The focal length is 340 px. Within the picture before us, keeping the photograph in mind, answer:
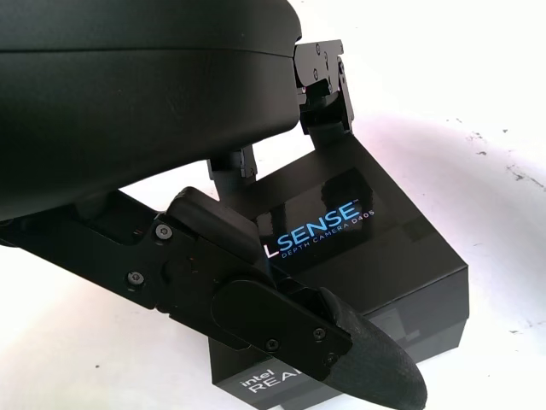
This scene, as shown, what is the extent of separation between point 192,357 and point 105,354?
0.193ft

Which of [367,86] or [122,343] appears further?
[367,86]

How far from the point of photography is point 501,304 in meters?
0.170

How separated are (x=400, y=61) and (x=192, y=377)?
0.301 meters

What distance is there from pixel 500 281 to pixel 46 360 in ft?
0.906

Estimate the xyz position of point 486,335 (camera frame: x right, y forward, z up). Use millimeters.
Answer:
(106, 163, -66)

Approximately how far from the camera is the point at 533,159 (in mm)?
215

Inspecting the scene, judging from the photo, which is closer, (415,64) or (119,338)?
(119,338)

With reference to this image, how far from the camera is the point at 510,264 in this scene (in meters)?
0.181

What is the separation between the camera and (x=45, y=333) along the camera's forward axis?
225 millimetres

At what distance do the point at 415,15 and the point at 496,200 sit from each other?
0.738ft

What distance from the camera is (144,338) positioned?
20.8 cm

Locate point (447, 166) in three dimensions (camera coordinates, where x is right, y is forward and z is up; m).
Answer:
(0.120, 0.228, 0.024)

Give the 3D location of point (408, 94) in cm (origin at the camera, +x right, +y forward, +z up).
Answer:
(11.3, 27.6, 8.9)

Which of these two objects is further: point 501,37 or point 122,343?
point 501,37

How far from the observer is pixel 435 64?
0.949 ft

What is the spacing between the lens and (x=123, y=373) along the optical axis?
198 millimetres

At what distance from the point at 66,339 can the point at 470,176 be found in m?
0.288

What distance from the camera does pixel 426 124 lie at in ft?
0.834

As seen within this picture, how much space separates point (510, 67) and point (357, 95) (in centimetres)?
12.2

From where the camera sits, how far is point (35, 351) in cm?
21.8
